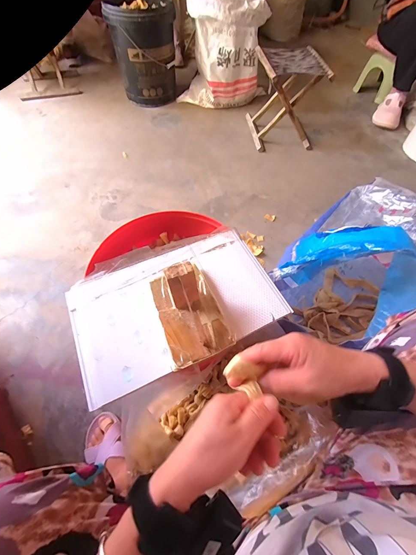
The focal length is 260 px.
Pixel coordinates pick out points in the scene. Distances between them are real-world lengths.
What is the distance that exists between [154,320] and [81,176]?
963 mm

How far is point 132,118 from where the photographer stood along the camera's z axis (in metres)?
1.322

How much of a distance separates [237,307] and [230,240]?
13.2 centimetres

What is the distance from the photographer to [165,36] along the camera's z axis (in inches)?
46.45

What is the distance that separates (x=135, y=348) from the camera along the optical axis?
0.371m

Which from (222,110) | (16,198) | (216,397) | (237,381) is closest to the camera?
(216,397)

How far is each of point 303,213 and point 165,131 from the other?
2.597 feet

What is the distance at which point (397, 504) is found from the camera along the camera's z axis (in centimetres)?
31.2

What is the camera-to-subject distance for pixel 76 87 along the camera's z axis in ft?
4.772

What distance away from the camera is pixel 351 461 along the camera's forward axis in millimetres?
371

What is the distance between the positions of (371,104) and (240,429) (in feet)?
5.972

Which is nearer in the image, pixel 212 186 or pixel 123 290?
pixel 123 290

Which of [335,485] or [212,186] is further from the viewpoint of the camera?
[212,186]

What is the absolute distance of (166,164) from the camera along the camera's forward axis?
1.136 meters

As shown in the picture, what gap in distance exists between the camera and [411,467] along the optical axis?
0.320 m

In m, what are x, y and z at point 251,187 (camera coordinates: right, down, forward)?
(0.181, -0.374, 1.060)

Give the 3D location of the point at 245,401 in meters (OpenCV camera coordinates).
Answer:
(0.037, 0.123, 0.256)

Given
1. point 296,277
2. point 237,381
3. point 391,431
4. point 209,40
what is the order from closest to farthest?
1. point 237,381
2. point 391,431
3. point 296,277
4. point 209,40

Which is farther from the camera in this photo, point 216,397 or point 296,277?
point 296,277

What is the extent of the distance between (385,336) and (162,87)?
1.493 meters

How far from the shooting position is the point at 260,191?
1049mm

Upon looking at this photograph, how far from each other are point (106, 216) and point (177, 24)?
148.1cm

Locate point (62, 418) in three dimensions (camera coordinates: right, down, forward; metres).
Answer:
(-0.349, 0.341, 0.629)
